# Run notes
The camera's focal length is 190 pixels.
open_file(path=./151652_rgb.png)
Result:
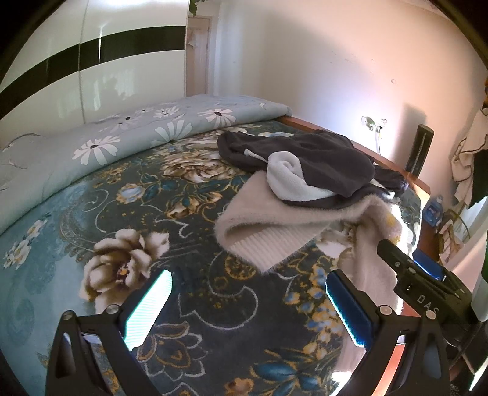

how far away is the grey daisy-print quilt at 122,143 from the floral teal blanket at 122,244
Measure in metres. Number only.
0.388
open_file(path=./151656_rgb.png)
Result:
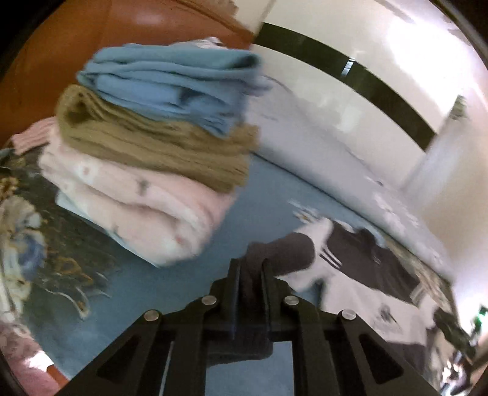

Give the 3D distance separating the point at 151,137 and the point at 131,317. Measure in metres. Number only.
0.161
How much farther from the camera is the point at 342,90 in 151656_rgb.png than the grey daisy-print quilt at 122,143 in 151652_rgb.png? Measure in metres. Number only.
0.229
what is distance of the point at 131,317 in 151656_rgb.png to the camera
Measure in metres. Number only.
0.135
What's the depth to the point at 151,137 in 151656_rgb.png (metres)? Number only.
0.112
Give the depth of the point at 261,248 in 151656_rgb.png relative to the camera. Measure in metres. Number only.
0.140
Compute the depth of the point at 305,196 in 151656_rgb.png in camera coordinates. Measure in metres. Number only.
0.320
